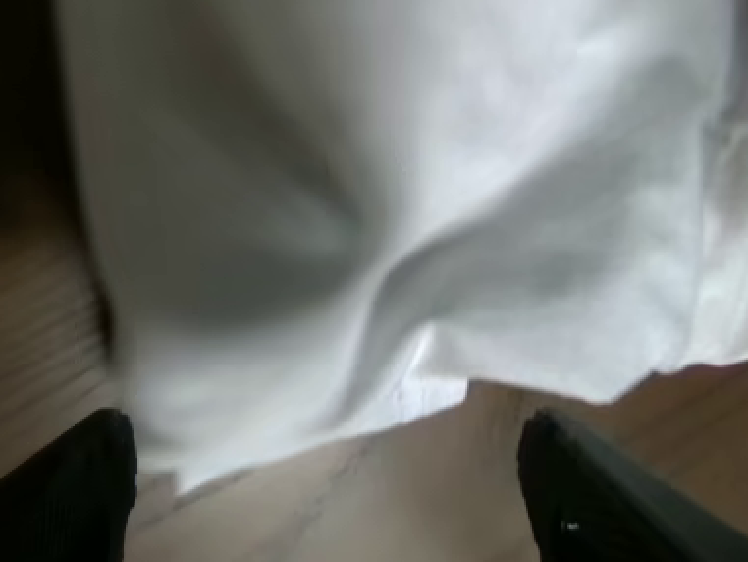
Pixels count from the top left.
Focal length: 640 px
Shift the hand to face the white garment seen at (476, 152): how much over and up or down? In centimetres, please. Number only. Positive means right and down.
(3.0, -2.6)
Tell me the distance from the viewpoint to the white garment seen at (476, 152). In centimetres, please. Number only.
13.2
